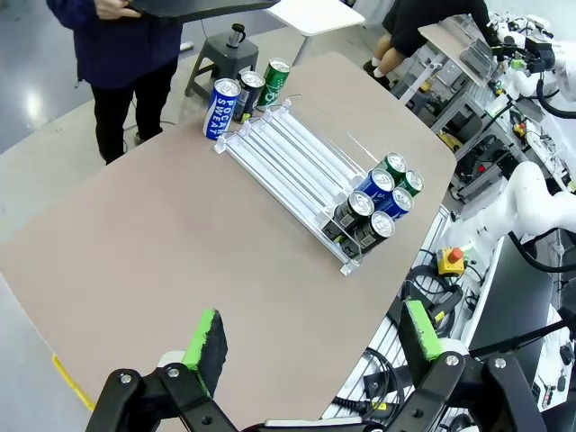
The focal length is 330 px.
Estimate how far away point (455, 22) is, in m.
2.31
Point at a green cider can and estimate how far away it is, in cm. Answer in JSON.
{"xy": [279, 69], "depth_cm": 65.9}
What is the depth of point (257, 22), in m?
2.52
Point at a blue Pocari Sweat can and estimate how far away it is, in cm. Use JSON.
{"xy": [379, 184], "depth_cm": 59.3}
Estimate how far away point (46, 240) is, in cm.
44.8
